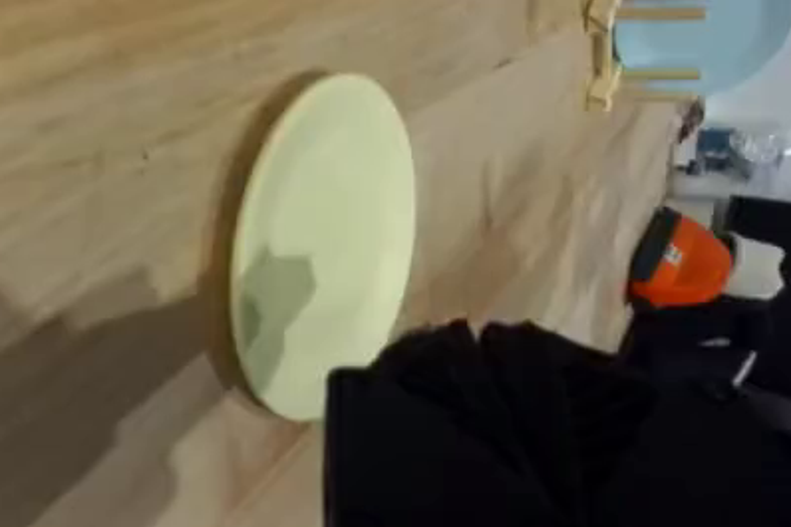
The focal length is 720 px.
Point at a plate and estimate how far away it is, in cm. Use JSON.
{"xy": [326, 225], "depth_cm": 24.2}
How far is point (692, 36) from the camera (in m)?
0.522
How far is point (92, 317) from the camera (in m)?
0.165
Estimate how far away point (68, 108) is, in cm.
15.0
